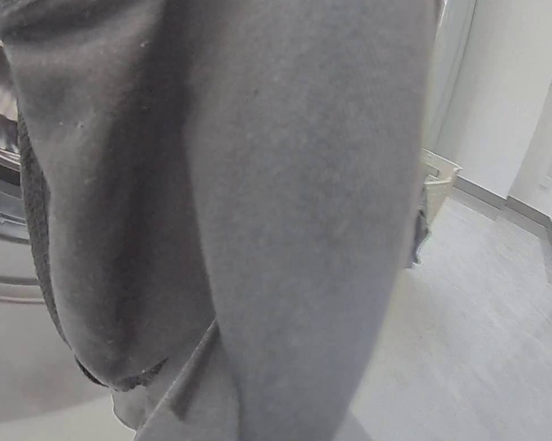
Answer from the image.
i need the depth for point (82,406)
326 millimeters

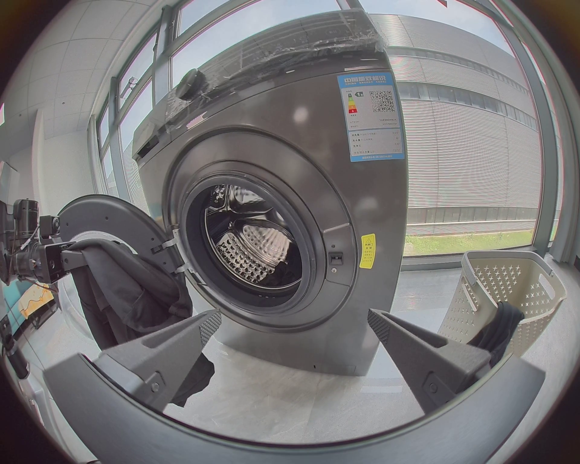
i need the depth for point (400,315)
539 millimeters

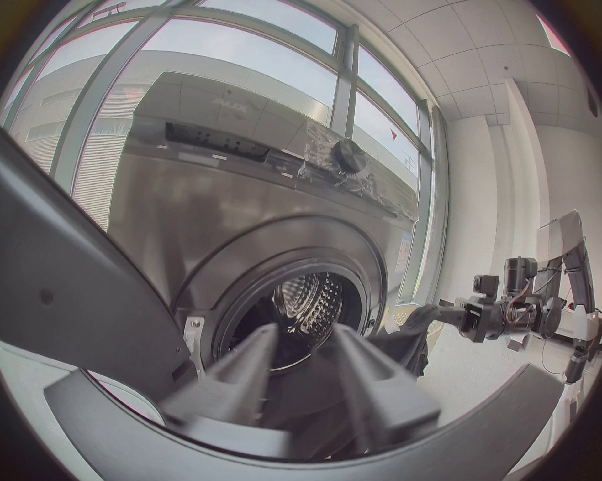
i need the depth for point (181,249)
154 millimeters

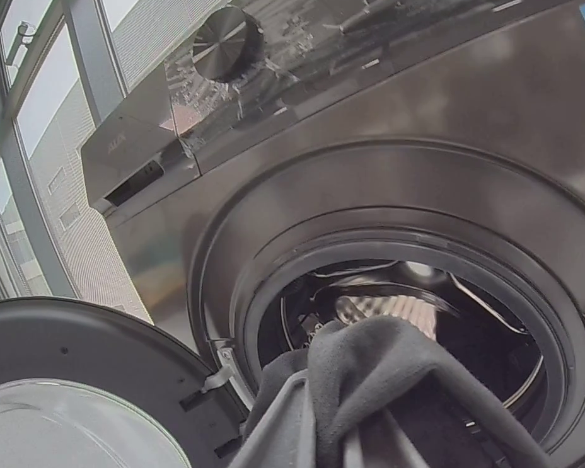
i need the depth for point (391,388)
69 millimeters

